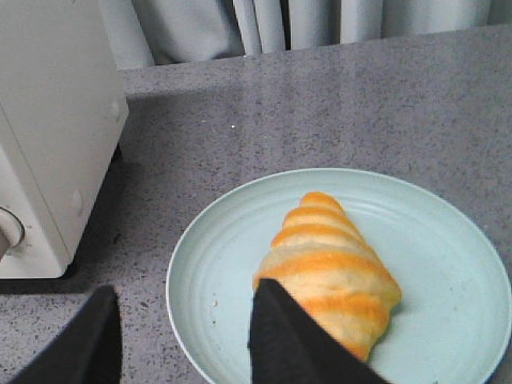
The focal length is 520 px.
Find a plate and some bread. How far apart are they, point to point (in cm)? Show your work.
Plate: pixel (444, 344), depth: about 29.8 cm
Bread: pixel (323, 260), depth: about 29.7 cm
Difference across the image: about 8.3 cm
Depth difference = 29.8 - 29.7 = 0.1 cm
Distance = sqrt(difference across the image^2 + depth difference^2) = sqrt(8.3^2 + 0.1^2) = 8.3 cm
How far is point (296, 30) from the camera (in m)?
0.613
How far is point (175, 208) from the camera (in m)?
0.434
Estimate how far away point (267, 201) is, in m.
0.401
